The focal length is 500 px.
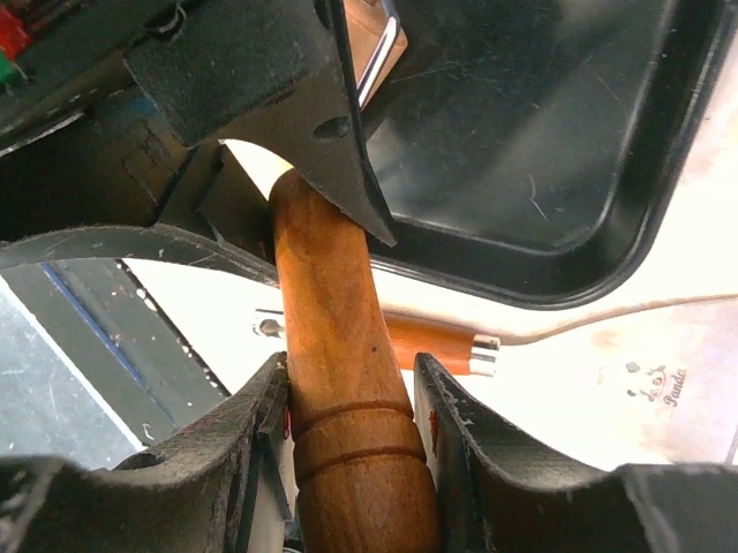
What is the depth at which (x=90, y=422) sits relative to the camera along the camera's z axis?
0.413 m

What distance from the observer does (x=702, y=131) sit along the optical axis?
167 millimetres

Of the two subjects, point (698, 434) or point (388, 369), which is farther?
point (698, 434)

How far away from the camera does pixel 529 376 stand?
0.232 meters

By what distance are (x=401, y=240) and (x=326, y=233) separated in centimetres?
8.9

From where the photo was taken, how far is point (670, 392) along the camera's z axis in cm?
20.7

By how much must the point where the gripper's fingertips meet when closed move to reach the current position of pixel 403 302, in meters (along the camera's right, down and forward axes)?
(0.020, -0.009, 0.095)

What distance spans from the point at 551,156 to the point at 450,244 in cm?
5.4

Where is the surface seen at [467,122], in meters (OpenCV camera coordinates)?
(0.039, -0.061, 0.197)

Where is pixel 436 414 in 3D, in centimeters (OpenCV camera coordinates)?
(1.3, 2.6, 9.3)

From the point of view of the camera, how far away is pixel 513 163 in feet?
0.644

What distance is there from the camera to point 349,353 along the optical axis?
0.113m

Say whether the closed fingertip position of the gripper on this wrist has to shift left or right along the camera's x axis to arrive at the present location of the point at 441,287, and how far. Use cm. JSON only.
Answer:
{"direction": "right", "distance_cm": 3.7}

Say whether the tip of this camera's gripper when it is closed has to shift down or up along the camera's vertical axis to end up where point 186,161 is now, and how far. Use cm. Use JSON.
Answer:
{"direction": "up", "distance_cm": 5.2}

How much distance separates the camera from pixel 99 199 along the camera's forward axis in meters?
0.100

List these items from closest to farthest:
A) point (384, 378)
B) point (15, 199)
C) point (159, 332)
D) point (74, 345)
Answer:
point (15, 199)
point (384, 378)
point (159, 332)
point (74, 345)

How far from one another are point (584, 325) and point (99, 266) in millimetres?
296

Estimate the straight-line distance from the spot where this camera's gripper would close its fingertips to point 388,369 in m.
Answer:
0.038

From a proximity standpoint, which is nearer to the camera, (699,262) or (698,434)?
(699,262)

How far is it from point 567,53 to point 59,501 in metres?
0.191

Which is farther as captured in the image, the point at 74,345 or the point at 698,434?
the point at 74,345

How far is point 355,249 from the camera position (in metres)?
0.137

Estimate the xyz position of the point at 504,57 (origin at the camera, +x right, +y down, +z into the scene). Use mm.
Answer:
(50, -80, 182)

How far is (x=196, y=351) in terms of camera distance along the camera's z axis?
1.082 feet

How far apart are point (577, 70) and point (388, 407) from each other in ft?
0.474

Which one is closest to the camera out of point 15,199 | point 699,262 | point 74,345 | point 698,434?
point 15,199
